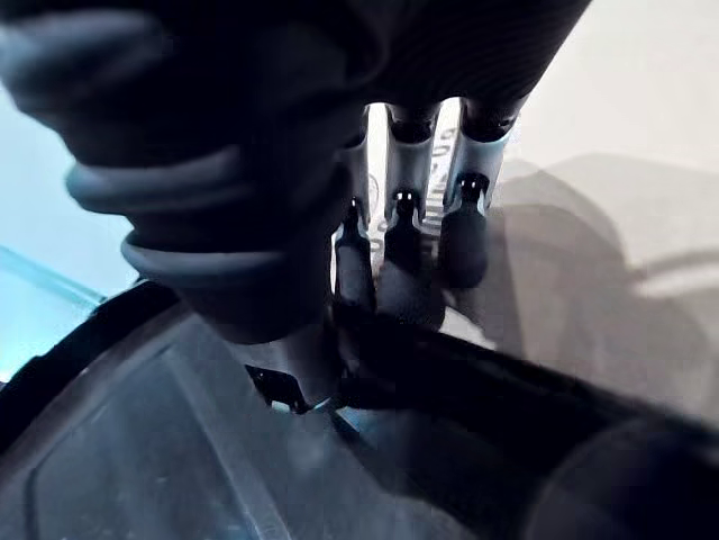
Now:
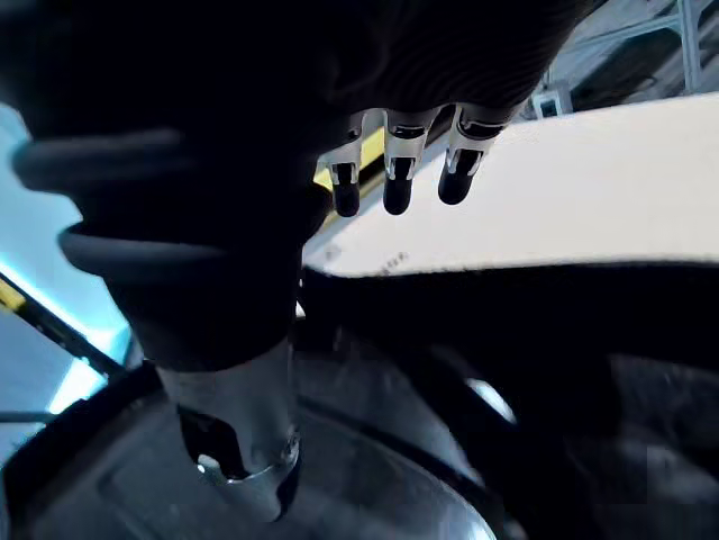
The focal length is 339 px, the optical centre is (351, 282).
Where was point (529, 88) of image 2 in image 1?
on the gripper
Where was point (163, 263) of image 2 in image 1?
on the gripper
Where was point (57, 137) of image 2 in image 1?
on the gripper
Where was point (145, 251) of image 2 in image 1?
on the gripper
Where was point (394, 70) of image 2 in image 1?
on the gripper
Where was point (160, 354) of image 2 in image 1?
on the gripper
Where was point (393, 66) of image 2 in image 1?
on the gripper
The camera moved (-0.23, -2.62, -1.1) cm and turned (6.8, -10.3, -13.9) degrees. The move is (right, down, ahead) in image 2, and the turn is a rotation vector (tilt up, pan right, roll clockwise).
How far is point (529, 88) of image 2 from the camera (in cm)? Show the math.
Same point in image 1: it moves with the camera, so can't triangulate
Depth by eye ~ 7.6 cm
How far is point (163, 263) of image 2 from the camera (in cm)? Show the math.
Same point in image 1: it moves with the camera, so can't triangulate
Depth by eye ~ 4.9 cm
